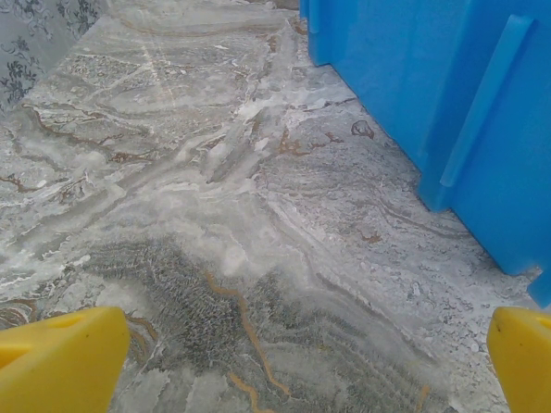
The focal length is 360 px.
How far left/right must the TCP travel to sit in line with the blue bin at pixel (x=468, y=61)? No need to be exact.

6 centimetres right, more or less.

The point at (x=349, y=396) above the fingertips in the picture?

No.

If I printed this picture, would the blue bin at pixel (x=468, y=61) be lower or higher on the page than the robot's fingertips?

In the picture, the blue bin at pixel (x=468, y=61) appears higher than the robot's fingertips.

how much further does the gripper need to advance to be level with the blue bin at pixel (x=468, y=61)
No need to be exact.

6 centimetres or so.

